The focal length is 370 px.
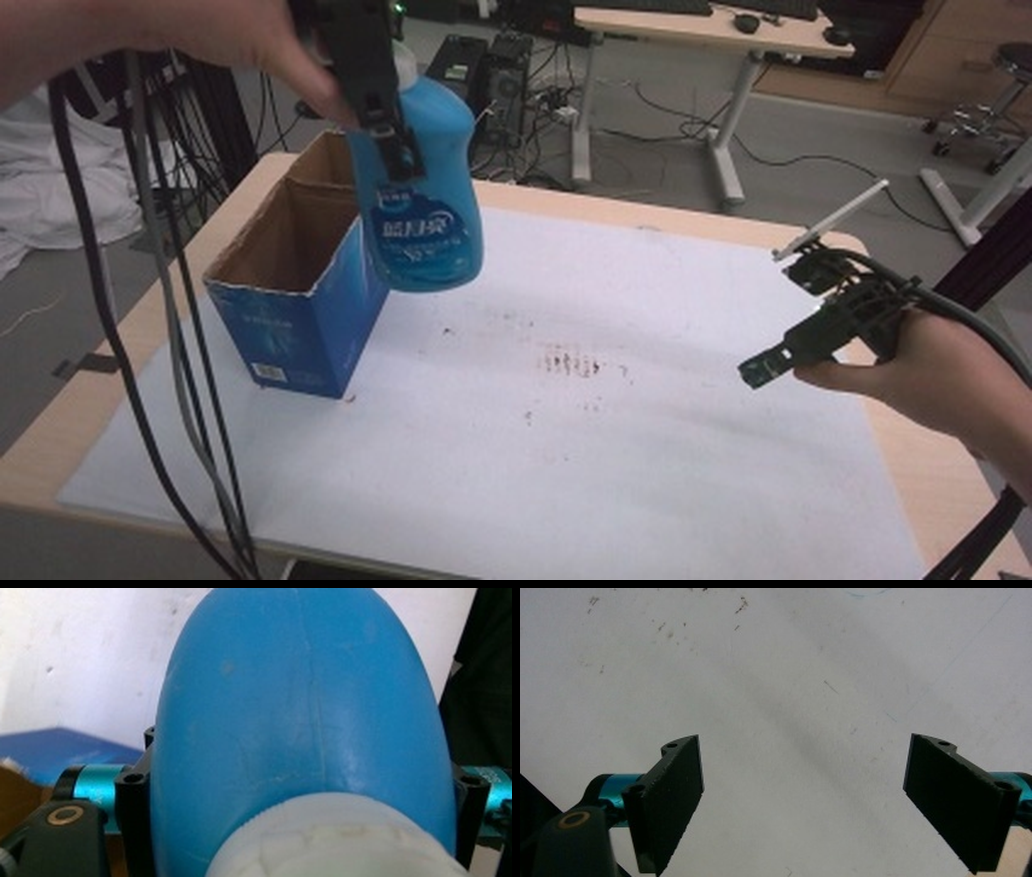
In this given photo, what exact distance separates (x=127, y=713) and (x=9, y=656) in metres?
0.142

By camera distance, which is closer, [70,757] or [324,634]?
[324,634]

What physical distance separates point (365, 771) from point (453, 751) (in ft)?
1.357

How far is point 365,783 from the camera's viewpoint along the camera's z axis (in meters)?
0.076

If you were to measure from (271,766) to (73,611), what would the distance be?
390 millimetres

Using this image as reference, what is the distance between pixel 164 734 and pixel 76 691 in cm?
35.6

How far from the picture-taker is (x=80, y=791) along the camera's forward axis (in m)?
0.093

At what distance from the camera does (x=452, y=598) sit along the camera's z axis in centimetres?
37.8

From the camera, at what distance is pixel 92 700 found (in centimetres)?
39.6

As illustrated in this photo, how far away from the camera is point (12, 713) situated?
1.313 feet

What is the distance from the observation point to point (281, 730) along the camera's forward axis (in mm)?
78

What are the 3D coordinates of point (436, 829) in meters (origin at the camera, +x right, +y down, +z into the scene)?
(0.040, 0.021, 0.081)

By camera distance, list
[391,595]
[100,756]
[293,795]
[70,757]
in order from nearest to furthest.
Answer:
[293,795] < [70,757] < [100,756] < [391,595]

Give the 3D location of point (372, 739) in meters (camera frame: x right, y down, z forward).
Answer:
(0.025, 0.001, 0.079)

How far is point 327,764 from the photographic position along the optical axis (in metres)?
0.076

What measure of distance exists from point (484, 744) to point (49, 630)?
499mm

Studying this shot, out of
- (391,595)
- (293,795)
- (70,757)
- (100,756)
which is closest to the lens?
(293,795)

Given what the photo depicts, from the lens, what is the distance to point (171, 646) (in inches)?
15.27

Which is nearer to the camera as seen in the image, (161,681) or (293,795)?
(293,795)

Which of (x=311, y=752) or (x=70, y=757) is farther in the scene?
(x=70, y=757)

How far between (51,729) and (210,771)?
36.5 centimetres

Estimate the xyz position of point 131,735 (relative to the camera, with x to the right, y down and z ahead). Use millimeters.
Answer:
(-137, 4, 400)

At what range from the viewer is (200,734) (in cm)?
8.1
